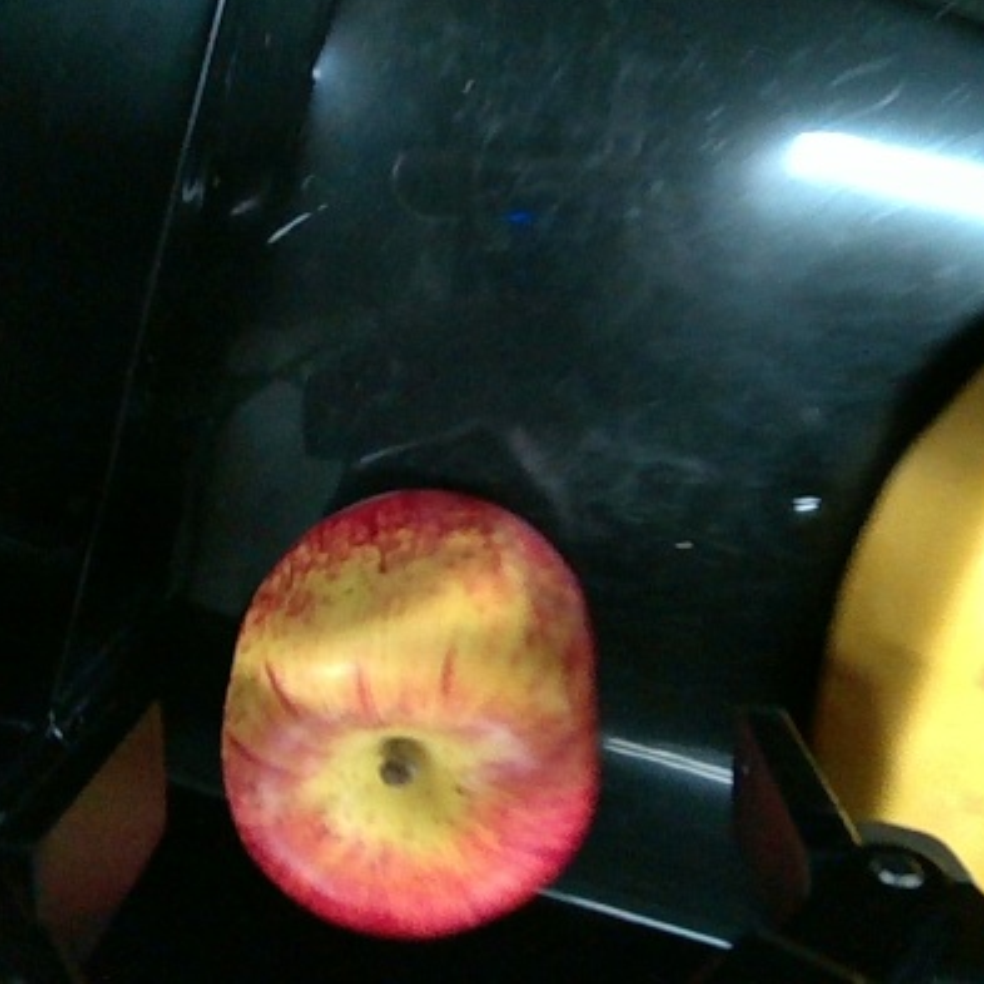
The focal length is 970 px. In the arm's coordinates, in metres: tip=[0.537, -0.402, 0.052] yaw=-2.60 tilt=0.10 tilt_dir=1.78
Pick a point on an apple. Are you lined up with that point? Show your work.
Apple: at (411, 749)
Spot straight below the gripper: (447, 760)
Gap right in the picture ≈ -0.005 m
Gap up in the picture ≈ 0.008 m
Picture right, in the arm's axes = (cos(yaw), sin(yaw)) = (cos(-2.60), sin(-2.60)) = (-0.857, -0.516)
Picture up, in the arm's axes = (-sin(yaw), cos(yaw)) = (0.516, -0.857)
Move = gap right × picture right + gap up × picture up = -0.005 × (-0.857, -0.516) + 0.008 × (0.516, -0.857) = (0.008, -0.004) m
Goal = tip + move = (0.537, -0.402) + (0.008, -0.004) = (0.545, -0.406) m
Length of the move = √(0.008² + (-0.004)²) = 0.009 m
Lined up (within 0.02 m)? 0.009 < 0.02, so yes
